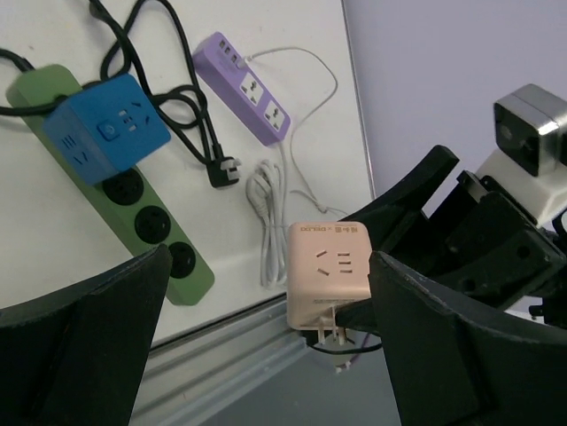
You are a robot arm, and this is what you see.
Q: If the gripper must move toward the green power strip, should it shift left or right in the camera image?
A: left
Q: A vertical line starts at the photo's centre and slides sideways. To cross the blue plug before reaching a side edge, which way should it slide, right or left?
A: left
